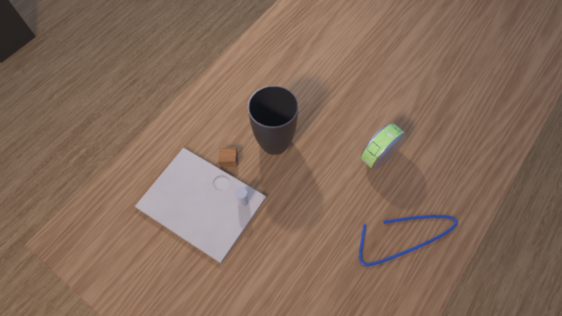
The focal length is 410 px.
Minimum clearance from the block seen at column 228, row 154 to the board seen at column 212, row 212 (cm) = 0.7 cm
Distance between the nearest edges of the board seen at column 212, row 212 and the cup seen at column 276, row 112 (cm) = 7.1 cm
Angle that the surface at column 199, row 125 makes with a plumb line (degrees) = 90 deg
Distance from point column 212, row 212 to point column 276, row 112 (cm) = 21.4 cm
